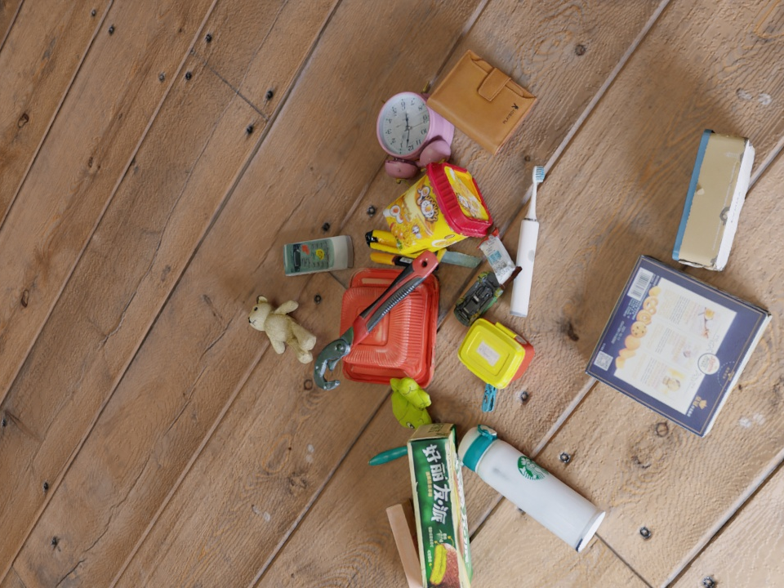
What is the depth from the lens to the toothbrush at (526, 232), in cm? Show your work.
Opposite edges: (538, 165), (517, 316)
Real span across the view ≈ 22.3 cm
Apparent span = sqrt((538 - 517)^2 + (316 - 165)^2) = 152 px
Focal length ≈ 750 px
Depth = focal length * real span / apparent span = 750 * 22.3 / 152 = 110.0 cm
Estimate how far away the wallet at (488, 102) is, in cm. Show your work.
Opposite edges: (444, 76), (515, 129)
Real span across the view ≈ 13.0 cm
Apparent span = sqrt((515 - 444)^2 + (129 - 76)^2) = 89 px
Depth = focal length * real span / apparent span = 750 * 13.0 / 89 = 109.6 cm
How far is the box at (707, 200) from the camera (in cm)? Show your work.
Opposite edges: (731, 135), (698, 267)
Real span across the view ≈ 17.2 cm
Apparent span = sqrt((731 - 698)^2 + (267 - 135)^2) = 136 px
Depth = focal length * real span / apparent span = 750 * 17.2 / 136 = 94.9 cm
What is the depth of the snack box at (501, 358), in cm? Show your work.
Opposite edges: (465, 334), (523, 373)
Real span across the view ≈ 10.1 cm
Apparent span = sqrt((523 - 465)^2 + (373 - 334)^2) = 70 px
Depth = focal length * real span / apparent span = 750 * 10.1 / 70 = 108.2 cm
